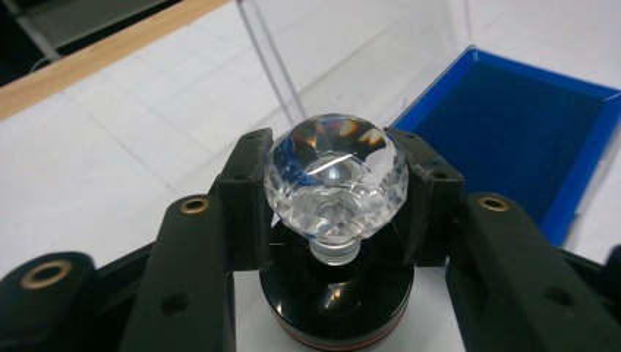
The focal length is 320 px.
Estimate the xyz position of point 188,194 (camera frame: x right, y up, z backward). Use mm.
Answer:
(-65, -9, -167)

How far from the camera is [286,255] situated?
102 millimetres

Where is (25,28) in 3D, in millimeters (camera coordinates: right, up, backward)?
(-1019, 528, -1130)

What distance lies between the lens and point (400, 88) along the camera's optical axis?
0.204 m

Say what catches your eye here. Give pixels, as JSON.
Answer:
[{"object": "stamp", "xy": [334, 179]}]

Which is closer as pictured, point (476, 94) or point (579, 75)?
point (476, 94)

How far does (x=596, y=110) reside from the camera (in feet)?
0.514

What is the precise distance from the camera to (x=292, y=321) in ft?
0.296

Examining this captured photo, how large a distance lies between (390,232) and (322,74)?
0.492ft

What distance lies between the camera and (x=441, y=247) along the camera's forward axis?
83mm

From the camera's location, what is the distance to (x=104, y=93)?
234 mm

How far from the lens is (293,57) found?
0.784ft

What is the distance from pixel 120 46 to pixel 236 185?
12.56 inches

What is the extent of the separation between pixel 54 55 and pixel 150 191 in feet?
4.765

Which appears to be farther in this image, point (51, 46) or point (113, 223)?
point (51, 46)

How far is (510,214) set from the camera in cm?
6.9

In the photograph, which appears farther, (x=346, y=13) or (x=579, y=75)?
(x=346, y=13)

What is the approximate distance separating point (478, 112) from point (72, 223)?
0.217 metres
